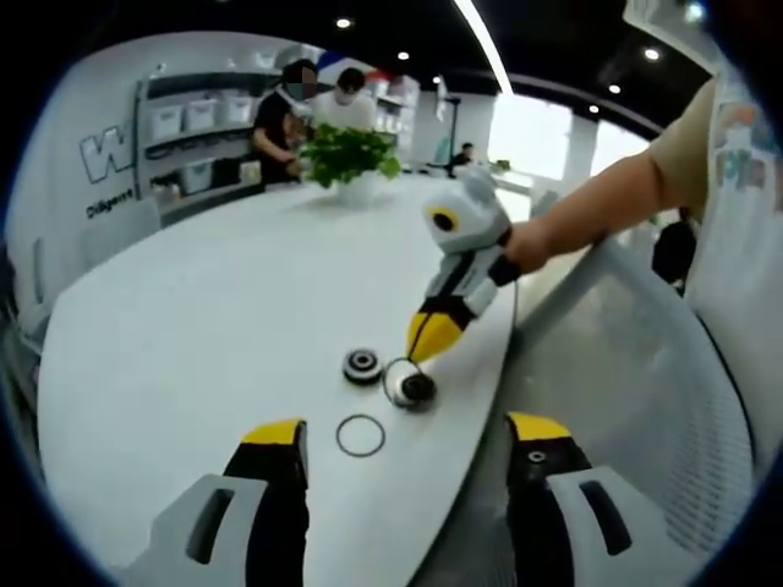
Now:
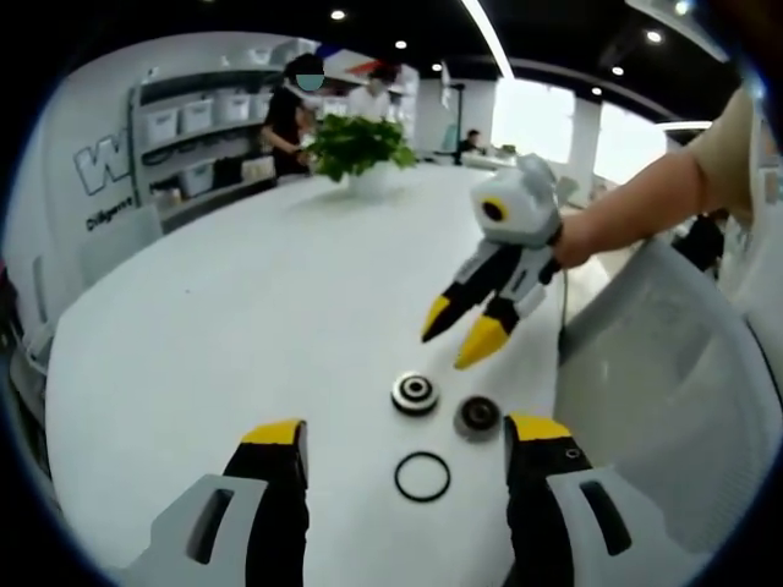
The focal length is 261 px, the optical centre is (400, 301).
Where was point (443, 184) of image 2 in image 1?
[429, 194]
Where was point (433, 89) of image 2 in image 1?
[430, 102]
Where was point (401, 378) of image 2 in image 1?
[352, 352]
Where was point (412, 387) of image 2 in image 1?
[360, 359]
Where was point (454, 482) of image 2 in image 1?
[388, 442]
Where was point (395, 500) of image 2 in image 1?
[336, 455]
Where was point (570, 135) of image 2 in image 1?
[566, 152]
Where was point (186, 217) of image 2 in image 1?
[183, 213]
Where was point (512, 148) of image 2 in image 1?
[506, 163]
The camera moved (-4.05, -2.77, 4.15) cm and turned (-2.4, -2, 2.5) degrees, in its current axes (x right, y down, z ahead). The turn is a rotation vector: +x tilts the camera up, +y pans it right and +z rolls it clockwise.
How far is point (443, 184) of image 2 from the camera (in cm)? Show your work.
Match in image 1: (429, 194)
Lens distortion: too large to triangulate
Depth ~ 109.9 cm
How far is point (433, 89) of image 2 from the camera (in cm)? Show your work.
Match in image 1: (430, 102)
Lens distortion: too large to triangulate
Depth ~ 376.6 cm
